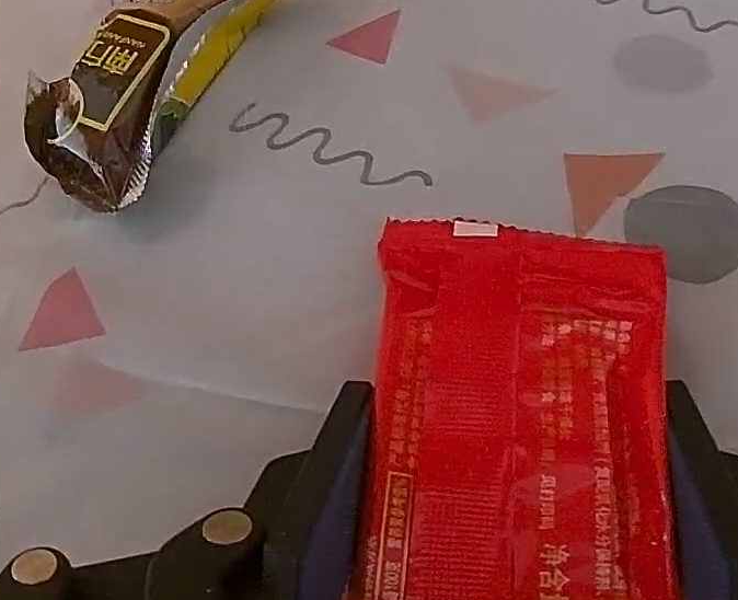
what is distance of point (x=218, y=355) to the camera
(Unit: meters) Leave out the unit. 0.143
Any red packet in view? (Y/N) Y
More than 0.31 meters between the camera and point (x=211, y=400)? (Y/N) N
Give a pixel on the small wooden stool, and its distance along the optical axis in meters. not found
